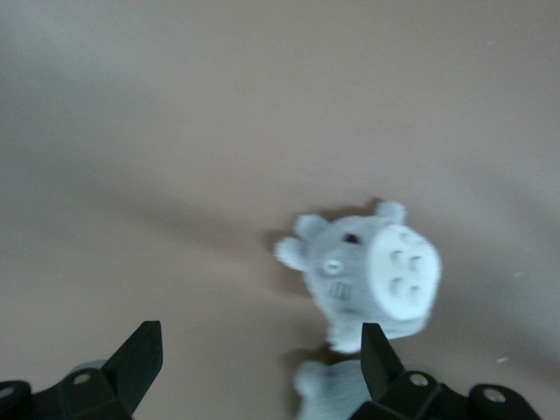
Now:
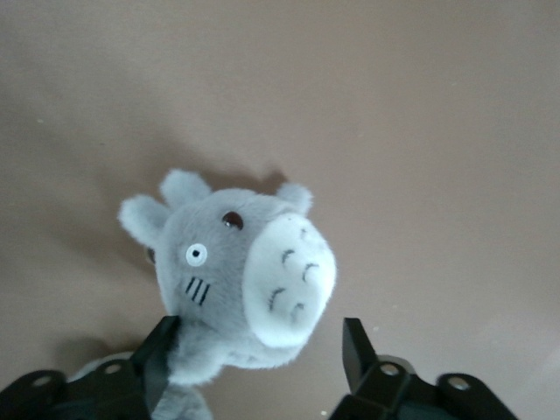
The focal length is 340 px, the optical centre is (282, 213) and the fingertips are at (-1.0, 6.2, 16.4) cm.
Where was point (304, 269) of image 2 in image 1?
[412, 262]
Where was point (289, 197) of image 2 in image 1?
[386, 213]
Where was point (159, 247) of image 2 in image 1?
[308, 268]
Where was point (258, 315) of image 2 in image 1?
[386, 299]
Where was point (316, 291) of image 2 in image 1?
[425, 276]
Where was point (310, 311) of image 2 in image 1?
[423, 291]
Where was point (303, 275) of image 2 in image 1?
[411, 266]
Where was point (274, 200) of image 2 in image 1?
[375, 218]
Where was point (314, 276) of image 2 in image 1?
[421, 265]
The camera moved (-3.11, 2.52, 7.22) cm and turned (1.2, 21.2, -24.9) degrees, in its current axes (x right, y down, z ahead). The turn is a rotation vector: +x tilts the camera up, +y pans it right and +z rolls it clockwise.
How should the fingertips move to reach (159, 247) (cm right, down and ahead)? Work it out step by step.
In image 1: (308, 268)
Lens distortion: small
With the camera's turn undone = (308, 268) rotated by (-1.2, -21.2, 24.9) degrees = (154, 256)
Shift in y = 256 - 247 = 9 px, too small to triangulate
Estimated depth ≈ 14.8 cm
Right of the camera = (x - centre x) × depth / focal length = (159 - 282) × 14.8 / 340 = -5.4 cm
Down from the camera = (y - centre y) × depth / focal length = (247 - 213) × 14.8 / 340 = 1.5 cm
Offset = (right, down, depth) - fingertips = (-5.4, 1.5, 14.8) - (-1.0, 6.2, 16.4) = (-4.4, -4.7, -1.6) cm
Would the fingertips close on that exact spot? no
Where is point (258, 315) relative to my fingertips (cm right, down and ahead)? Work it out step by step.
In image 1: (386, 299)
Lens distortion: small
With the camera's turn undone = (386, 299) rotated by (-1.2, -21.2, 24.9) degrees = (215, 313)
Shift in x = 215 - 258 = -43 px
Pixels from centre = 215 - 282 = -67 px
Depth = (focal length × move right - pixels from centre × move ahead) / shift = (340 × (-3.11) - (-67) × 7.22) / (-43) = (-1057.4 - (-483.74)) / (-43) = -573.66 / (-43) = 13.3 cm
Right of the camera = (x - centre x) × depth / focal length = (258 - 282) × 13.3 / 340 = -0.9 cm
Down from the camera = (y - centre y) × depth / focal length = (315 - 213) × 13.3 / 340 = 4.0 cm
Offset = (right, down, depth) - fingertips = (-0.9, 4.0, 13.3) - (-1.0, 6.2, 16.4) = (0.1, -2.2, -3.1) cm
Would the fingertips close on that exact spot? no
